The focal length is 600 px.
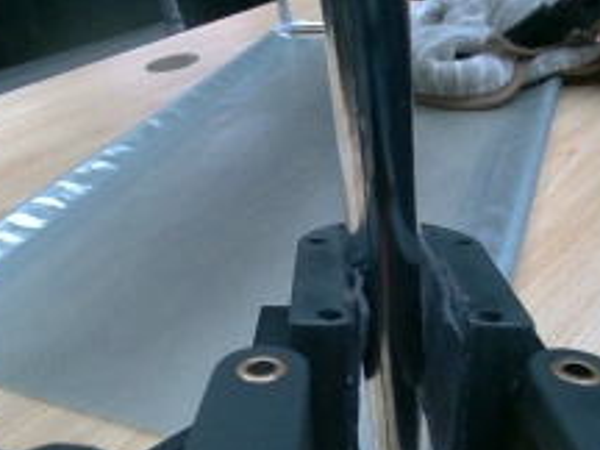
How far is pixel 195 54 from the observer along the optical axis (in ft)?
1.92

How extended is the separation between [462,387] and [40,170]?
1.252ft

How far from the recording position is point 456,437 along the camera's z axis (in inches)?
3.07

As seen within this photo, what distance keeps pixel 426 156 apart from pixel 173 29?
1634 millimetres

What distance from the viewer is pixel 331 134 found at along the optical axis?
386mm

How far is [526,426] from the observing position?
7.0cm

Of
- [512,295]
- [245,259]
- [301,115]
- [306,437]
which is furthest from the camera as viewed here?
[301,115]

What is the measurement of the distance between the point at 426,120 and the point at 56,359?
25.6 cm

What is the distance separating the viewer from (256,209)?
31.8cm

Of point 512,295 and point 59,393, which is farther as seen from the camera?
point 59,393

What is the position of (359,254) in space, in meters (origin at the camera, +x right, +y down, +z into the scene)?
(0.009, 0.004, 0.089)

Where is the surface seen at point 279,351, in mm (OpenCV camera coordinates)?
(-2, 16, 74)

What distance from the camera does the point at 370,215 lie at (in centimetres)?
8.3

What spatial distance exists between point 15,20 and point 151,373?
5.713 feet

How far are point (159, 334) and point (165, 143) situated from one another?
0.641 feet

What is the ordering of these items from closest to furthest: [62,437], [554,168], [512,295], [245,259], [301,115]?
[512,295]
[62,437]
[245,259]
[554,168]
[301,115]

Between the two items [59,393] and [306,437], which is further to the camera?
[59,393]

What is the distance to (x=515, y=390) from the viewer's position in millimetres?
74

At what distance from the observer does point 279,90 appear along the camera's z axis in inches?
18.41

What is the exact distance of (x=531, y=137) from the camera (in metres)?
0.34

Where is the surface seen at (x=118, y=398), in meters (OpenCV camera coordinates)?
(-0.066, 0.063, 0.218)

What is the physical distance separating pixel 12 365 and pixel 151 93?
0.31 metres

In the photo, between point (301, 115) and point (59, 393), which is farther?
point (301, 115)
